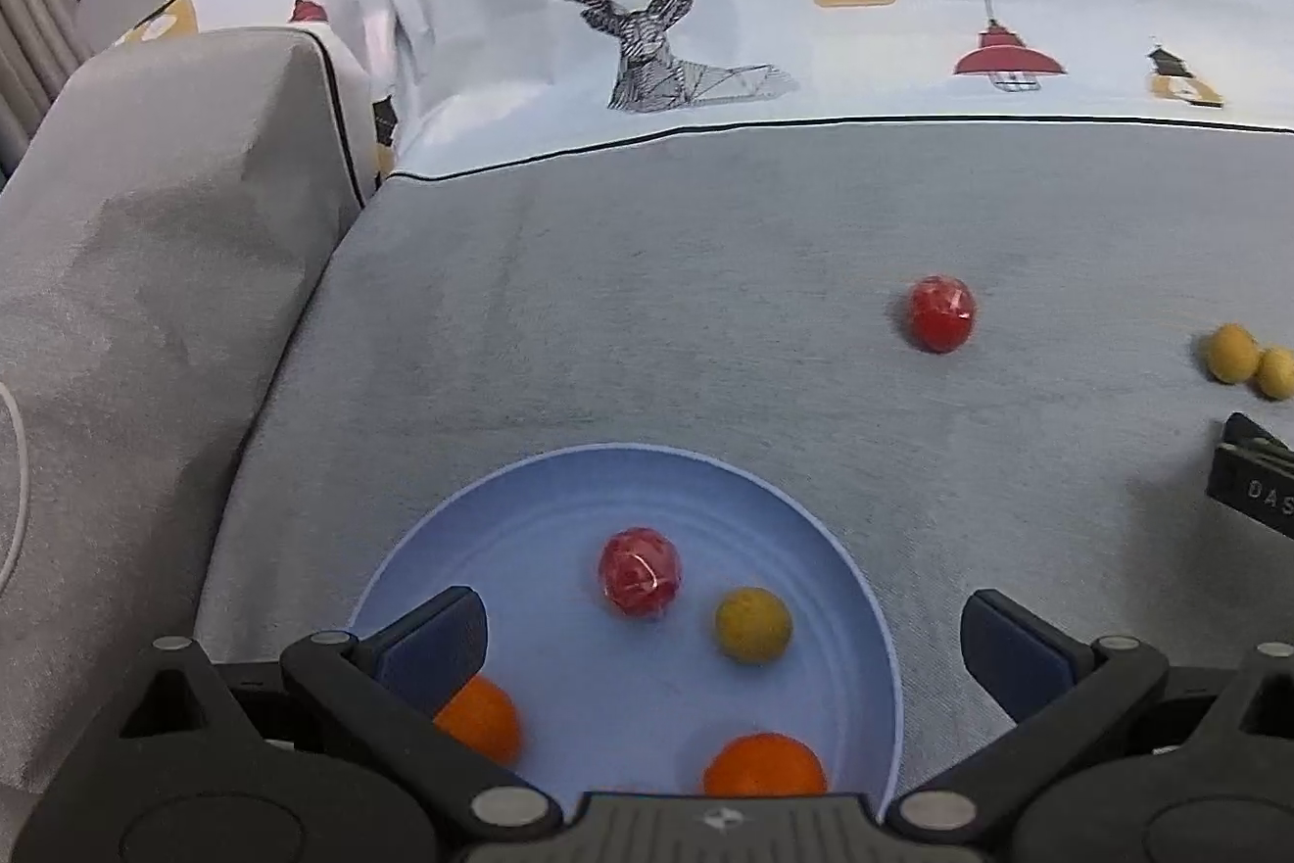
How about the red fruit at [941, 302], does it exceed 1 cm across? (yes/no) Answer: yes
